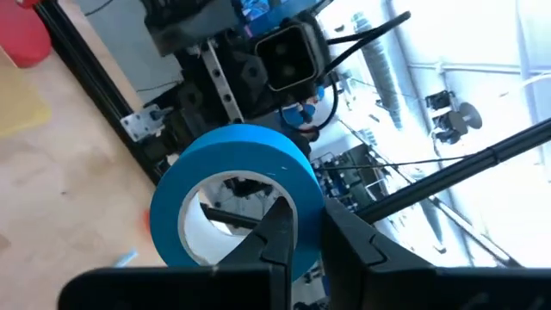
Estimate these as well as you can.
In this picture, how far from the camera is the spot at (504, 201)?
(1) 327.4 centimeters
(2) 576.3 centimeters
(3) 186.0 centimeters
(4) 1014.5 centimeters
(1)
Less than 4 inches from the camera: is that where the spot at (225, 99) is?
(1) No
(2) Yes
(1)
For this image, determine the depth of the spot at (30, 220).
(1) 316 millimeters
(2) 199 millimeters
(1)
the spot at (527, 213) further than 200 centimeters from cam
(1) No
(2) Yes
(2)
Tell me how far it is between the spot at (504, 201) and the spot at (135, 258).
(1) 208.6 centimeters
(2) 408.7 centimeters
(2)
